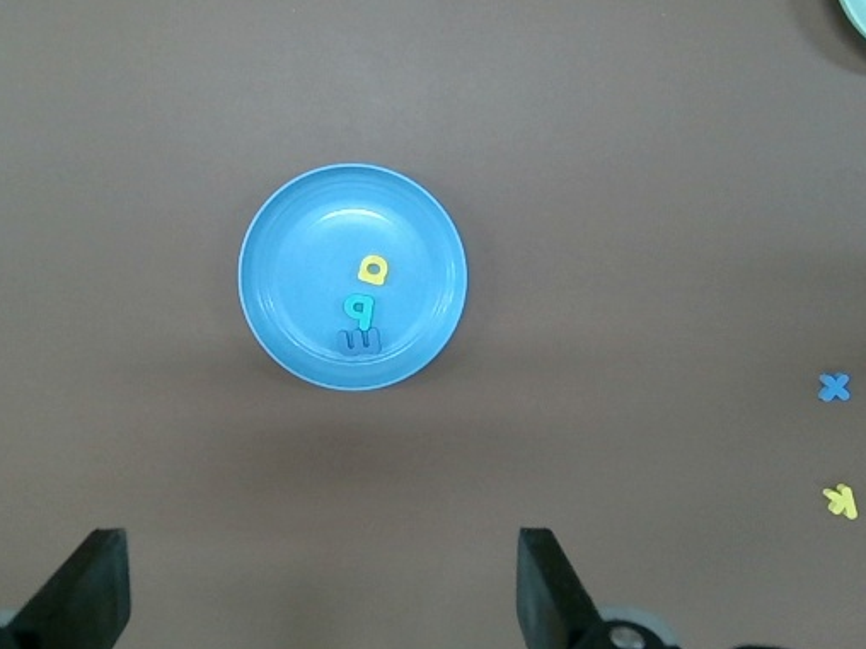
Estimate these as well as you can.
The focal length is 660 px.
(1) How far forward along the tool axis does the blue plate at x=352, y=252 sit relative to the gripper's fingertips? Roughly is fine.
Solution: 43 cm
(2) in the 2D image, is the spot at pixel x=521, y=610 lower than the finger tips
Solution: yes
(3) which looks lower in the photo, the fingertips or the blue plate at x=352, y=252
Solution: the fingertips
